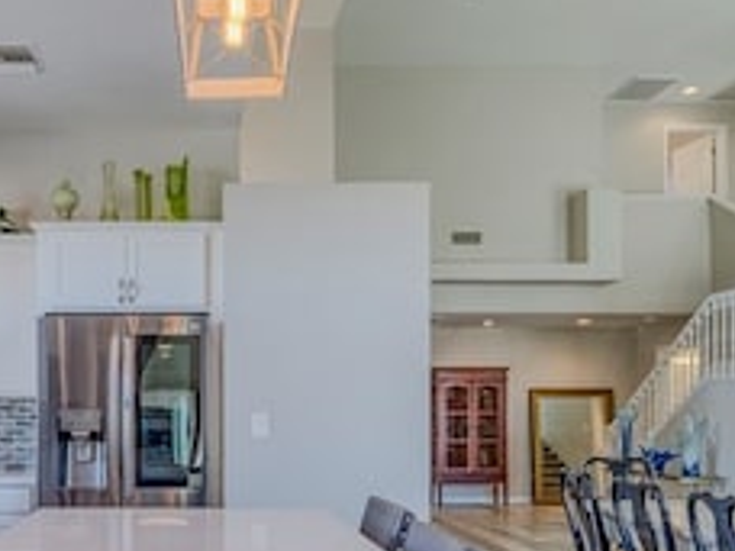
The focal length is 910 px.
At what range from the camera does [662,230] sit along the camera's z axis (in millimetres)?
10601

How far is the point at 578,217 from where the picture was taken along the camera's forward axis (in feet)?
32.3

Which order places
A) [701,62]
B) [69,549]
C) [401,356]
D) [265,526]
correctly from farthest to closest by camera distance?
[701,62]
[401,356]
[265,526]
[69,549]

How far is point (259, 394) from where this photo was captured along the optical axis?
450 cm

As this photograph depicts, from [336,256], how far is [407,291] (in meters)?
0.39

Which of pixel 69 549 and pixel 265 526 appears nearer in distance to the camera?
pixel 69 549

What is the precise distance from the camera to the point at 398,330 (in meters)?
4.63

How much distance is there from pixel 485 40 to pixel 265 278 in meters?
5.32

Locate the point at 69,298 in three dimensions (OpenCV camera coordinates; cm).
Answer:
(-155, 11, 453)

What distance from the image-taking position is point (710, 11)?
889 cm

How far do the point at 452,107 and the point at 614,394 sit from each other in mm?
4322

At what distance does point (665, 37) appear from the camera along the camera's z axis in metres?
9.52

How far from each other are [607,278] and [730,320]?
137 centimetres

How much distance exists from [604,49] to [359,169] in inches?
99.4

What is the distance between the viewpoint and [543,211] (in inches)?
389

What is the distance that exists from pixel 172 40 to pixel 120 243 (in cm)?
111

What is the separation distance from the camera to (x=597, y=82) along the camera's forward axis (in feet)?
33.4

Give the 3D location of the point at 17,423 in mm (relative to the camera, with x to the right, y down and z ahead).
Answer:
(-1989, 831, 4832)

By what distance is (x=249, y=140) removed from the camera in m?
5.23

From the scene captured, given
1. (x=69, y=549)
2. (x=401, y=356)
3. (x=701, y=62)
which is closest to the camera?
(x=69, y=549)

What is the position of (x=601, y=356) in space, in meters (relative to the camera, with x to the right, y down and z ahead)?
(2.78, 1.08, 11.96)

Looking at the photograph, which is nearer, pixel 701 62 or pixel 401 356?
pixel 401 356
